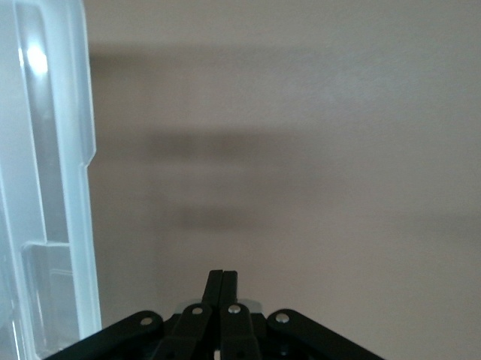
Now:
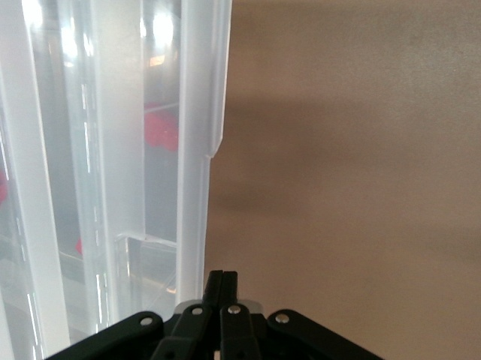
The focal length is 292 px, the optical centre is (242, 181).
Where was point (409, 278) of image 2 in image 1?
[193, 251]
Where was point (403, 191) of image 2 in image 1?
[170, 181]
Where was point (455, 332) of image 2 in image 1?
hidden
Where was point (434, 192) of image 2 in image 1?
[190, 179]
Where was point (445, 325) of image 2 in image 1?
hidden
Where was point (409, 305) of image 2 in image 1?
[200, 274]
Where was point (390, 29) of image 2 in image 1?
[131, 61]
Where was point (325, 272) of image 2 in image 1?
[134, 258]
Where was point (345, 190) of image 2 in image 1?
[131, 186]
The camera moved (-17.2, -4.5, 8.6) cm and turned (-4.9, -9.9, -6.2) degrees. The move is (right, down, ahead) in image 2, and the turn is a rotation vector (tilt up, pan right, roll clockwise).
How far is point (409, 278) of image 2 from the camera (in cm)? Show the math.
In image 1: (193, 251)
Lens distortion: small
Without the rotation = (193, 251) rotated by (4.9, 9.9, 6.2) degrees = (239, 221)
Disparity in x = 239 - 409 = -170 px
Pixels from centre = 239 - 242 = -3 px
Depth = (focal length * move right - pixels from centre * move ahead) / disparity = (292 * (-17.2) - (-3) * 8.6) / (-170) = (-5022.4 - (-25.8)) / (-170) = -4996.6 / (-170) = 29.4 cm
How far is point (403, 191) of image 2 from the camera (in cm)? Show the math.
In image 1: (170, 181)
Lens distortion: small
Without the rotation = (170, 181) rotated by (4.9, 9.9, 6.2) degrees = (223, 151)
Disparity in x = 223 - 403 = -180 px
Pixels from centre = 223 - 242 = -19 px
Depth = (focal length * move right - pixels from centre * move ahead) / disparity = (292 * (-17.2) - (-19) * 8.6) / (-180) = (-5022.4 - (-163.4)) / (-180) = -4859 / (-180) = 27.0 cm
